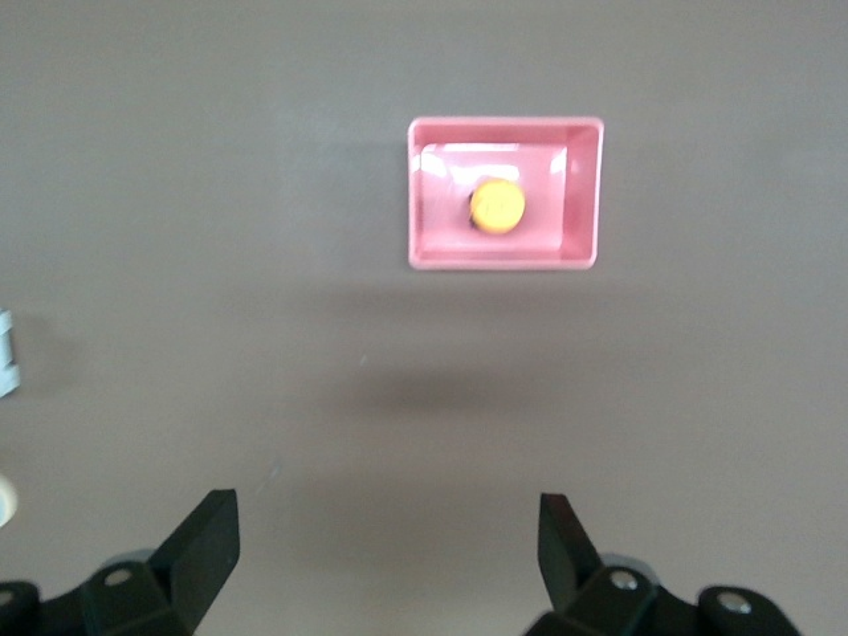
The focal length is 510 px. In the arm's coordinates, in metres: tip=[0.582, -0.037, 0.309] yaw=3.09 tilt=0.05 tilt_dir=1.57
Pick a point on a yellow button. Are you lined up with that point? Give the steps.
Yellow button: pixel (498, 206)
Going straight down, the gripper lands at: (411, 328)
Offset right in the picture ≈ 0.067 m
Offset up in the picture ≈ 0.106 m
Picture right, in the arm's axes = (cos(yaw), sin(yaw)) = (cos(3.09), sin(3.09)) = (-0.999, 0.052)
Picture up, in the arm's axes = (-sin(yaw), cos(yaw)) = (-0.052, -0.999)
Move = offset right × picture right + offset up × picture up = 0.067 × (-0.999, 0.052) + 0.106 × (-0.052, -0.999) = (-0.072, -0.102) m
New position = tip + move = (0.582, -0.037) + (-0.072, -0.102) = (0.510, -0.139) m
Distance to move = √((-0.072)² + (-0.102)²) = 0.125 m
Lined up (within 0.02 m)? 0.125 ≥ 0.02, so no
